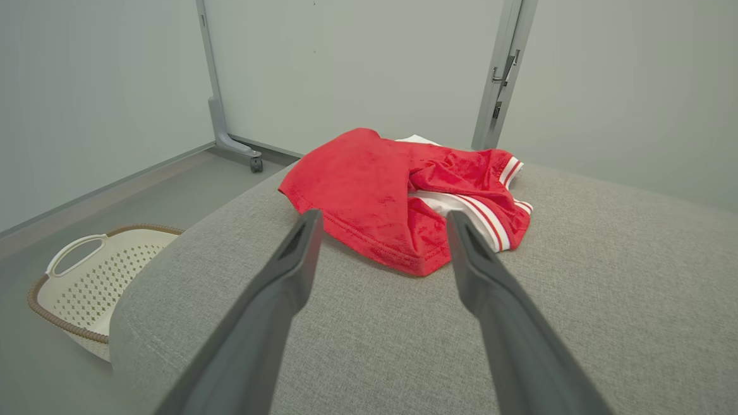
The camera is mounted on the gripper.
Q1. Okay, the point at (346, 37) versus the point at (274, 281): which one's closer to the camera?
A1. point at (274, 281)

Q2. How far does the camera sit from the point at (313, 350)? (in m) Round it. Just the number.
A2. 0.23

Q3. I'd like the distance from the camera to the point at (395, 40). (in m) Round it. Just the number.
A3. 0.75

